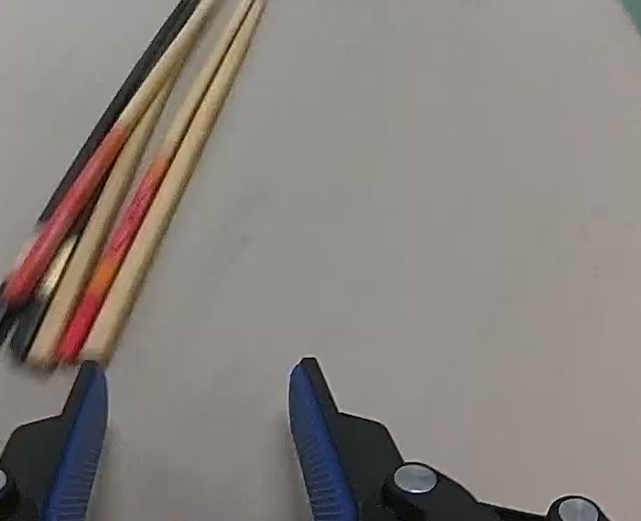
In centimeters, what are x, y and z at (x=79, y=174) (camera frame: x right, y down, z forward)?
(-8.2, -3.0, 17.9)

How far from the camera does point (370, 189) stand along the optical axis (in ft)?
0.656

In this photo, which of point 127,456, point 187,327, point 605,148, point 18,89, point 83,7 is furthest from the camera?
point 83,7

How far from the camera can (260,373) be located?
14.8 cm

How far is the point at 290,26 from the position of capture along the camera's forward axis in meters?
0.273

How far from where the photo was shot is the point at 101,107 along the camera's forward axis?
21.1 cm

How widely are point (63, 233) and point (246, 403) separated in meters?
0.077

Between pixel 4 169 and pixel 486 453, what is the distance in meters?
0.187

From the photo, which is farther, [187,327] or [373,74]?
[373,74]

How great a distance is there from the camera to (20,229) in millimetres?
165

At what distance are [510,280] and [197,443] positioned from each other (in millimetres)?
113

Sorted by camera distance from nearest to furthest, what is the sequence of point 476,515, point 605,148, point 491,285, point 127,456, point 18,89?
point 476,515
point 127,456
point 491,285
point 18,89
point 605,148

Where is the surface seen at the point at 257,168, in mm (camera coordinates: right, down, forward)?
(-22, -33, 198)

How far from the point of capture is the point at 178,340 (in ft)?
0.492

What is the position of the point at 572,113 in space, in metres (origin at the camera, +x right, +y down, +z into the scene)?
(0.132, -0.070, 0.259)

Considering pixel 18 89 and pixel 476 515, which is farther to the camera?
pixel 18 89

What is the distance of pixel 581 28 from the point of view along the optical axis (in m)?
0.341

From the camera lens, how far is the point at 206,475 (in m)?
0.127

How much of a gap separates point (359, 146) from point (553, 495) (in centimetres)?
14.3

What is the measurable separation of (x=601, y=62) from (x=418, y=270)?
9.23 inches

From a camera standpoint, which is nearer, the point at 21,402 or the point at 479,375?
the point at 21,402

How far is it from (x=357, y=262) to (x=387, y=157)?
2.19 inches

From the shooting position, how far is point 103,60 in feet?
0.768
